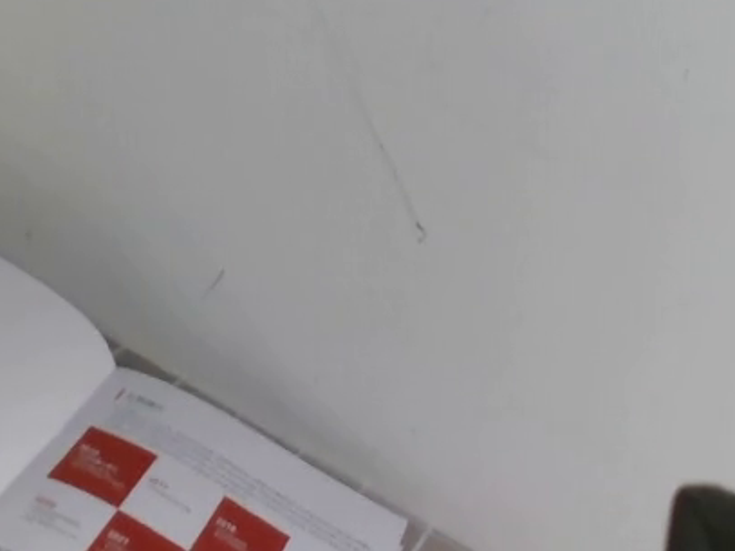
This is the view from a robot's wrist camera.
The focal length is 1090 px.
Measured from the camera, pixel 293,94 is 56 centimetres away.
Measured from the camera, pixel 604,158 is 50 centimetres away.
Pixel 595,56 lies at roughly 48 centimetres from the camera.
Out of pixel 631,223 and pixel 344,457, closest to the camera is pixel 631,223.
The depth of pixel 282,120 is 58 centimetres.
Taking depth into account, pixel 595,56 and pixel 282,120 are 17 centimetres apart.
